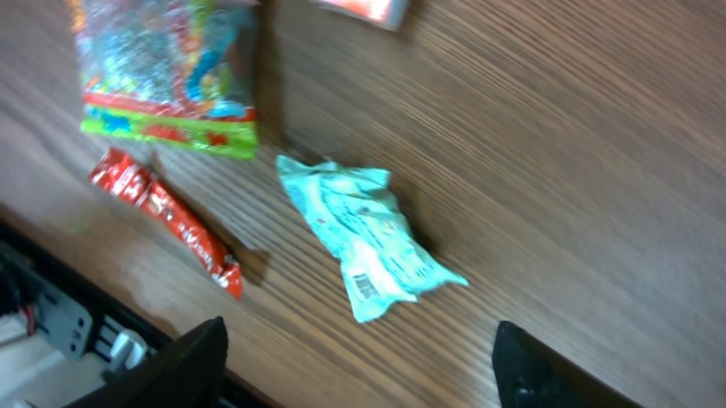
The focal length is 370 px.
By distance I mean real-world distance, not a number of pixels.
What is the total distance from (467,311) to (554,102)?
14.8cm

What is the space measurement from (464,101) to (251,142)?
5.42 inches

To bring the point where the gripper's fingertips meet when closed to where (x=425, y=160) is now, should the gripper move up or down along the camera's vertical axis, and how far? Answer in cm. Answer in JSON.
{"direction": "up", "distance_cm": 6.2}

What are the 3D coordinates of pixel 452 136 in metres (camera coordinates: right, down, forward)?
(0.058, -0.041, 0.230)

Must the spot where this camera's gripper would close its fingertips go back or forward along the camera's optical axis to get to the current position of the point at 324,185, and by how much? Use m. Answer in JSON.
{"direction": "forward", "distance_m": 0.115}

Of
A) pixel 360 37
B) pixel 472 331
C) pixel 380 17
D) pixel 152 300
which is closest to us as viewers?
pixel 380 17

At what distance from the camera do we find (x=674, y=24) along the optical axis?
189 mm

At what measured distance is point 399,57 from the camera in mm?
224

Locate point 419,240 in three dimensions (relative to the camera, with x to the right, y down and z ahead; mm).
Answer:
(41, 26, 254)

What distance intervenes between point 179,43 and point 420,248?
0.19m

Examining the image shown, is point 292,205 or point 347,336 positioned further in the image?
point 347,336

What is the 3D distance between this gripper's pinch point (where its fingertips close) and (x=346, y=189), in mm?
122

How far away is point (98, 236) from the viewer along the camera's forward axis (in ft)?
1.07

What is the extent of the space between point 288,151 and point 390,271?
0.11 metres

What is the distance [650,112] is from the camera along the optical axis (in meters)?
0.20

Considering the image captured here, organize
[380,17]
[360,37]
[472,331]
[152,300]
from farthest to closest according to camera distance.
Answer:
[152,300] → [472,331] → [360,37] → [380,17]

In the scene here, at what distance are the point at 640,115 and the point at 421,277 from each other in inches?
6.10

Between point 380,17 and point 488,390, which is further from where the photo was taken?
point 488,390

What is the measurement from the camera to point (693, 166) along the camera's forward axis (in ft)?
0.67

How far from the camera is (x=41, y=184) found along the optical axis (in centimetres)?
32.5

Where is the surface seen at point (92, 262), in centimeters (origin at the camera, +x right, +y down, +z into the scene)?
(-24.7, 5.5, 33.7)

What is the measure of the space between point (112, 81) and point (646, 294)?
37.1 centimetres

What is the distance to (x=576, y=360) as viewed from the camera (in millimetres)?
252

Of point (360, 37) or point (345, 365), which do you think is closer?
point (360, 37)

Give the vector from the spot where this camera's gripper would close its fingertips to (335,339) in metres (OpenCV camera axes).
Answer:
(-0.019, 0.075, 0.201)

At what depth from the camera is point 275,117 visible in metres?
0.25

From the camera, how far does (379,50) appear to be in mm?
225
